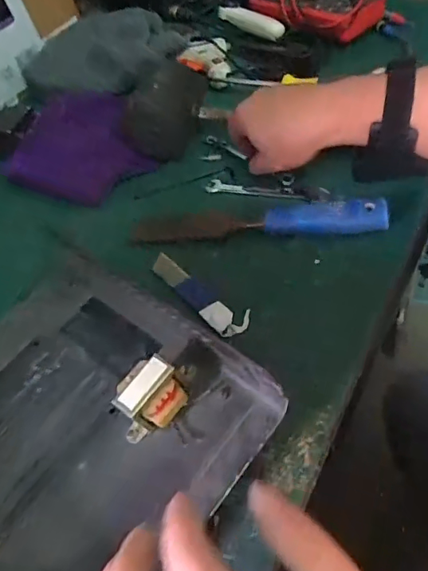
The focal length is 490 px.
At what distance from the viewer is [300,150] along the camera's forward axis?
38.8 cm

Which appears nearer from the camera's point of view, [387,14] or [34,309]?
[34,309]

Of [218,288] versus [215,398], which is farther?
[218,288]

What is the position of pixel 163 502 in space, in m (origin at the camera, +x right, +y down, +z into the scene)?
(-0.025, 0.121, 0.288)

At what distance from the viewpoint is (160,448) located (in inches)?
11.99

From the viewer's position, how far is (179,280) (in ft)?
1.370

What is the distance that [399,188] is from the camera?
1.340 feet

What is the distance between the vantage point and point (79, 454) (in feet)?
1.054

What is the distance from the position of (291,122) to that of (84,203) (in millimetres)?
227

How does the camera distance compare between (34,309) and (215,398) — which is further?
(34,309)

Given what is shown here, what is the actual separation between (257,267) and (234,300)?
3.5 centimetres

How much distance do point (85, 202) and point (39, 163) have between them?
0.089m

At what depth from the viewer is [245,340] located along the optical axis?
1.211ft

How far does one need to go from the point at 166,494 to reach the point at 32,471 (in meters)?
0.090

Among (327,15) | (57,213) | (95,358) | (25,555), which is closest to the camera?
(25,555)

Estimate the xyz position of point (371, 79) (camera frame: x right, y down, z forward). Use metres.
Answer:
(0.122, -0.159, 0.353)

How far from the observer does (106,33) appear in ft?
2.159

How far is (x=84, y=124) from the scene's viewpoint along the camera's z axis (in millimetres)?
555

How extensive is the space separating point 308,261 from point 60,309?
196 mm

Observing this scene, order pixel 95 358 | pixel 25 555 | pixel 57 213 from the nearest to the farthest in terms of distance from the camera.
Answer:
pixel 25 555
pixel 95 358
pixel 57 213

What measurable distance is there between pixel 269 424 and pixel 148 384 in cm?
7.5

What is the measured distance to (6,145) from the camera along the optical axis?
570 mm

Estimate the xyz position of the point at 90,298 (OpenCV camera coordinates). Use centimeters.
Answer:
(-8.8, 0.8, 38.7)
